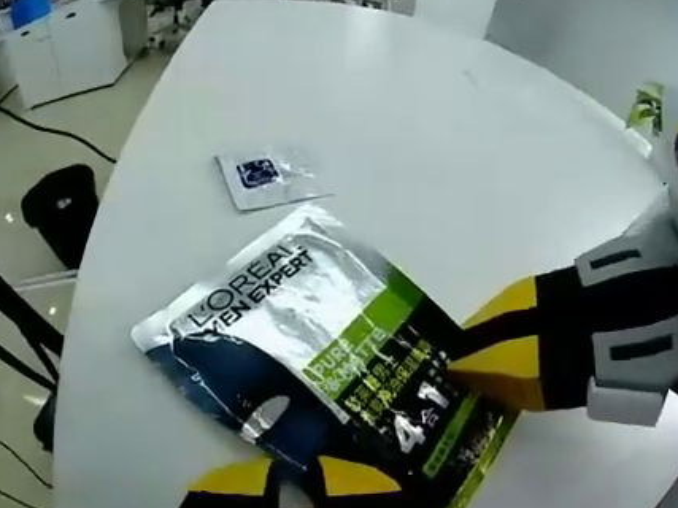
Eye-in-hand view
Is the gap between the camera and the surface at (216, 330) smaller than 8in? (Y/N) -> Y
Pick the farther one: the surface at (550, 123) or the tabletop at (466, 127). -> surface at (550, 123)
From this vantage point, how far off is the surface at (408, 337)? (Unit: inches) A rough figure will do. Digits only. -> 6
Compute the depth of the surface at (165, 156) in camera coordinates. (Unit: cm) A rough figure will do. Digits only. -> 21
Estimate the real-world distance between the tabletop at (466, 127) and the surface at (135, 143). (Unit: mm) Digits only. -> 307
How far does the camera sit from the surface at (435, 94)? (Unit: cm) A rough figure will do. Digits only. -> 36
